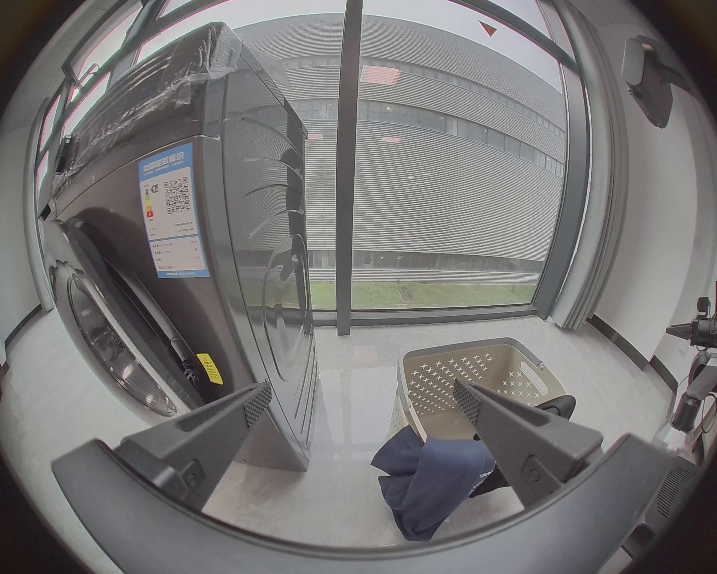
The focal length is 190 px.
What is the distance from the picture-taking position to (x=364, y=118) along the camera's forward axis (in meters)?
0.691

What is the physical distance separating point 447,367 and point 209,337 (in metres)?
0.513

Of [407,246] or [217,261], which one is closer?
[217,261]

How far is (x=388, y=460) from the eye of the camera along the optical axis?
0.929 feet

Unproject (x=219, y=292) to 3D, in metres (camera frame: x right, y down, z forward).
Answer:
(-0.123, 0.005, 0.150)

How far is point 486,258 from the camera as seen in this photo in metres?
1.035

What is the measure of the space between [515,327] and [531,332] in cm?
12.4

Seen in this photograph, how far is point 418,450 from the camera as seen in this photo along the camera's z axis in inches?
9.28

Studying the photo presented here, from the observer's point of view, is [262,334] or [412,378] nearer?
[262,334]

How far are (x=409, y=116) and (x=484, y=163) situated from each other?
45.8cm

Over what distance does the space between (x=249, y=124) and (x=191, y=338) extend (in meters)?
0.239

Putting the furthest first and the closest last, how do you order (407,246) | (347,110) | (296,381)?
1. (407,246)
2. (347,110)
3. (296,381)

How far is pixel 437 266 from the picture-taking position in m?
1.035

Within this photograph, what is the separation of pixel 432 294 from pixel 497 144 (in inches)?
36.59

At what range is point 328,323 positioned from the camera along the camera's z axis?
1.037 m

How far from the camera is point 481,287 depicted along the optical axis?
1122 millimetres

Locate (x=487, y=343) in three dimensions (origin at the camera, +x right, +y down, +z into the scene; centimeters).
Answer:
(34.4, 15.2, 45.0)

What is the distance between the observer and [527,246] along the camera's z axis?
1.015 m

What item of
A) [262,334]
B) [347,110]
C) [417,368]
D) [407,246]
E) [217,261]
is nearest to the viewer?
[217,261]

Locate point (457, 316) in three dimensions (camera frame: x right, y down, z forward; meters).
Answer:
(0.602, 0.182, 1.098)

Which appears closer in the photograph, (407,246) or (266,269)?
(266,269)

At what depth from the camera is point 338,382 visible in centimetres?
72.3

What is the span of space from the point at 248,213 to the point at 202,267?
0.082 m
